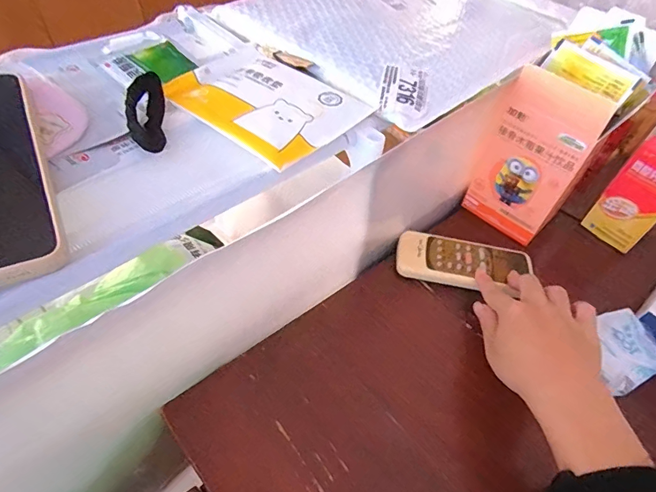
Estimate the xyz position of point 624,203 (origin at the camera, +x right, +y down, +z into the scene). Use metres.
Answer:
(0.311, -0.044, 0.435)

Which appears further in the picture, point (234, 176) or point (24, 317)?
point (234, 176)

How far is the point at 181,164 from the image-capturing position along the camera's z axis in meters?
0.27

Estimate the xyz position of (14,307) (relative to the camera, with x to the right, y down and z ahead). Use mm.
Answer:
(-150, 30, 199)

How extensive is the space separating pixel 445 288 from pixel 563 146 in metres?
0.16

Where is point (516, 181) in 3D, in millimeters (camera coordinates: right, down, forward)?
(190, -63, 420)

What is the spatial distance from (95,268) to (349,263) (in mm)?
221

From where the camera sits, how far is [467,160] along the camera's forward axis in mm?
433

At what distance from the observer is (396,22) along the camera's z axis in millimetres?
396

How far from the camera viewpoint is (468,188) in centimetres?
47.0

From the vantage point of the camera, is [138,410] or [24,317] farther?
[138,410]

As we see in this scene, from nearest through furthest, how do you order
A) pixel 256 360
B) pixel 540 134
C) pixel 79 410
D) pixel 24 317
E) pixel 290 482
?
pixel 24 317, pixel 79 410, pixel 290 482, pixel 256 360, pixel 540 134

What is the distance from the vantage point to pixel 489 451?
0.31m

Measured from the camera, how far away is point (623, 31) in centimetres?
34.8

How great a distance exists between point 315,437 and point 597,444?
181 mm

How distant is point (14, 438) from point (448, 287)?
346 millimetres

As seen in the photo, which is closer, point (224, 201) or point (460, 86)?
point (224, 201)

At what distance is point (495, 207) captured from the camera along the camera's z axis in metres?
0.45

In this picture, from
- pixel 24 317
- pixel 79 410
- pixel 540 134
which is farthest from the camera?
pixel 540 134

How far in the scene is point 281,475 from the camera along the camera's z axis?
0.28 m

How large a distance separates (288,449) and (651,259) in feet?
1.67

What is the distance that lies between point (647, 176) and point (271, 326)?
393 millimetres

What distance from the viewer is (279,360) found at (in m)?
0.34
